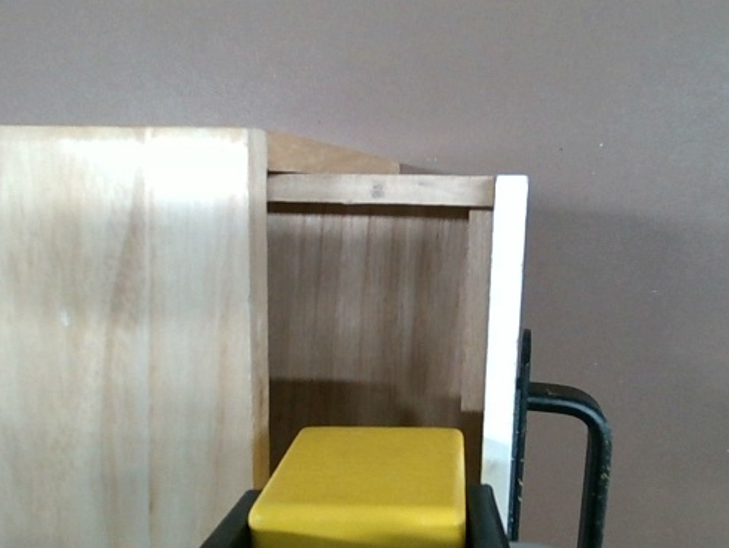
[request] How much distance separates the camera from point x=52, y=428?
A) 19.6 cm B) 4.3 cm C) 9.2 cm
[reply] A)
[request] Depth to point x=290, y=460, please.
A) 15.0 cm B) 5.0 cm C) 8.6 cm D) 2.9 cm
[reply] A)
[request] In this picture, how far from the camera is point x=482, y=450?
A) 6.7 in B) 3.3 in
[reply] A)
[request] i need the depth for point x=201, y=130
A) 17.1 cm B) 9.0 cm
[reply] A)
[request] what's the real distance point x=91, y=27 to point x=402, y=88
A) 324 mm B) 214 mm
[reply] B)
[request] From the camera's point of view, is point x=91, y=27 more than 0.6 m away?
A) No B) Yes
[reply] A)
